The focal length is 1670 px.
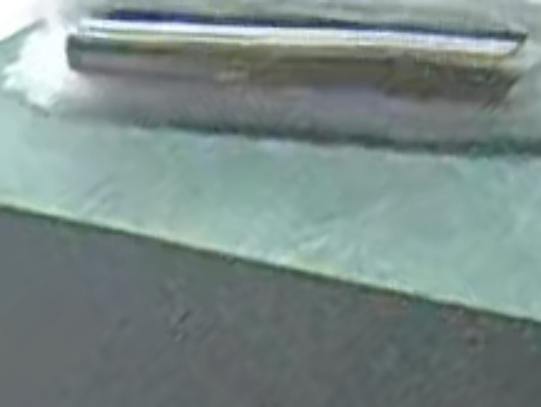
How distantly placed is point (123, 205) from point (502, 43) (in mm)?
394

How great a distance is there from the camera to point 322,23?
4.031 feet

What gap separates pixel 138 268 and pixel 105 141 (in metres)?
0.330

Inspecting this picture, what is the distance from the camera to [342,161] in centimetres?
126.9

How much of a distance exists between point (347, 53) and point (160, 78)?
0.604 ft

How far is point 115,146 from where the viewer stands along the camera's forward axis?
1.370 m

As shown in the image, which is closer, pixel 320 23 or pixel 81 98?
pixel 320 23

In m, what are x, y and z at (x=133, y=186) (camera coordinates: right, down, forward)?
(-0.113, -0.014, 1.374)

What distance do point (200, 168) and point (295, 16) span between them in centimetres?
16.4

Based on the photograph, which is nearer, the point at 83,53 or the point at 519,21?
the point at 519,21

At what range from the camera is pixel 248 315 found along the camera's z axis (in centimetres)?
102.0

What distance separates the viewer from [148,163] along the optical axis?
1360mm

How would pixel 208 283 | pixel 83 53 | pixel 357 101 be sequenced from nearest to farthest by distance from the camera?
pixel 208 283 → pixel 357 101 → pixel 83 53

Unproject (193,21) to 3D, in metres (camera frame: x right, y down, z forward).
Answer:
(-0.061, -0.143, 1.306)

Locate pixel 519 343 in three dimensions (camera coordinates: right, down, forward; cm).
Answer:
(13.3, 7.5, 89.1)

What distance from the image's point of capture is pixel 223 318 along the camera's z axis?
1.034m

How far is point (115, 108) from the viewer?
1.358 meters

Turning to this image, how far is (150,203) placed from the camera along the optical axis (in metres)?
1.380

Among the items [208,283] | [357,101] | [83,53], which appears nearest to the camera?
[208,283]

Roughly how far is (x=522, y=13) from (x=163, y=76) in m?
0.333

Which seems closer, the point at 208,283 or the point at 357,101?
the point at 208,283

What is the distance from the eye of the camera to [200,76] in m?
1.309

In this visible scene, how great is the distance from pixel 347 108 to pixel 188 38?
14.8 centimetres
